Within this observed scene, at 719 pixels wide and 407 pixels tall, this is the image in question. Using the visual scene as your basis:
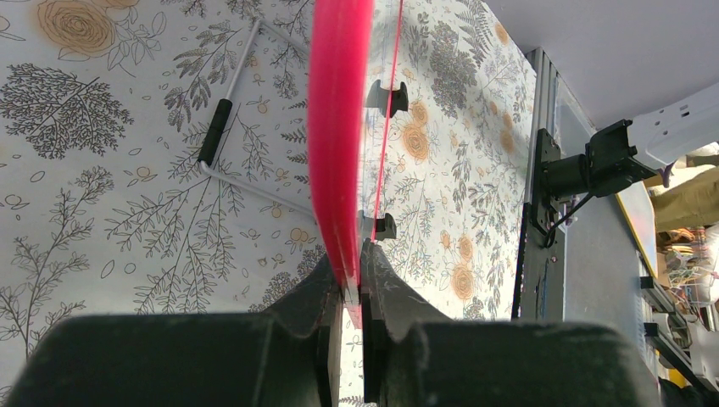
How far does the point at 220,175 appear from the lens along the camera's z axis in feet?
0.88

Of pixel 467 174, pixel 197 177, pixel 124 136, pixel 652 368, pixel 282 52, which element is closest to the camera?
pixel 124 136

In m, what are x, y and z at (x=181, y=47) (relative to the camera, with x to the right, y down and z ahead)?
(-0.134, -0.119, 0.270)

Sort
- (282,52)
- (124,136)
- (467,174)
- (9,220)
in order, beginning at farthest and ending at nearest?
(467,174)
(282,52)
(124,136)
(9,220)

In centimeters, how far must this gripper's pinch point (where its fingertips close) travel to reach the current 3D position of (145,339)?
11.8

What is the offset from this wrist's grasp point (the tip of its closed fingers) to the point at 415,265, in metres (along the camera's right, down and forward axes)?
(0.059, 0.042, 0.231)

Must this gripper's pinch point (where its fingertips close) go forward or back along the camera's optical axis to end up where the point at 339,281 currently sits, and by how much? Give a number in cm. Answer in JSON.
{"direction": "back", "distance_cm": 5.0}

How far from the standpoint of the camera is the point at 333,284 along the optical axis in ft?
0.32

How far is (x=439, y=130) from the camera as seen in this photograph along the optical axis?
0.46m

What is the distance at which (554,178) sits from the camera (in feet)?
1.93

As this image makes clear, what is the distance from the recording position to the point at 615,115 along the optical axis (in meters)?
0.84

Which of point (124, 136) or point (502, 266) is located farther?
point (502, 266)

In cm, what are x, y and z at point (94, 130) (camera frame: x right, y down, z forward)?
(-16.6, -4.8, 22.4)

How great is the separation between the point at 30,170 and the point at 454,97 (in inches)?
17.72

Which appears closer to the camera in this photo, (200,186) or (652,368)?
(200,186)

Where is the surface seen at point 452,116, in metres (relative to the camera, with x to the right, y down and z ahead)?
(0.121, -0.121, 0.484)

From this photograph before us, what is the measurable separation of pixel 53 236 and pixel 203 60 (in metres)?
0.16

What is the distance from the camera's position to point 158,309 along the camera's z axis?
0.739 ft

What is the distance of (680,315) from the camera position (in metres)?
0.92

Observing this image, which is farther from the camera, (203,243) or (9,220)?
(203,243)

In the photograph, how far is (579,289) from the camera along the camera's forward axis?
625mm

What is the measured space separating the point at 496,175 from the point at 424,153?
0.16 m

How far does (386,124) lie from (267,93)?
0.14 meters

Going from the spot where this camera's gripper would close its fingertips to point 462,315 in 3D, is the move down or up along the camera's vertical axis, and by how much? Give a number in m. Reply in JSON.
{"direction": "down", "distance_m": 0.103}

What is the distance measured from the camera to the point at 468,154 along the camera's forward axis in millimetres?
489

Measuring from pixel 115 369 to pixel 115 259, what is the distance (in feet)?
0.74

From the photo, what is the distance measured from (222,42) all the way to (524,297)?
1.560ft
